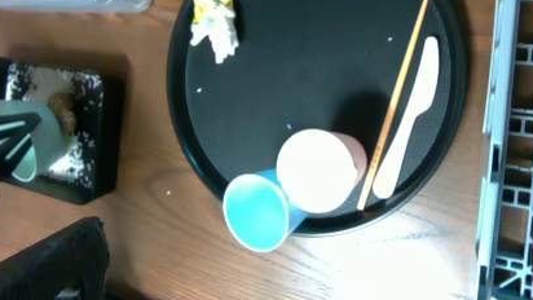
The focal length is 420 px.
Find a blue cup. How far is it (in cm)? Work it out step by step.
Pixel: (264, 217)
Opposite edges: (236, 179), (282, 241)
Span in the image = sqrt((282 - 236)^2 + (241 - 179)^2) = 77 px
Real span ≈ 7.5 cm
Depth = focal length * real span / span in the image = 420 * 7.5 / 77 = 40.9 cm
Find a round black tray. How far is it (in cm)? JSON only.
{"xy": [327, 3], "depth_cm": 47.6}
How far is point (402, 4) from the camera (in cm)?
44.5
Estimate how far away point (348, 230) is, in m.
0.453
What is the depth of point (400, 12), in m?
0.446
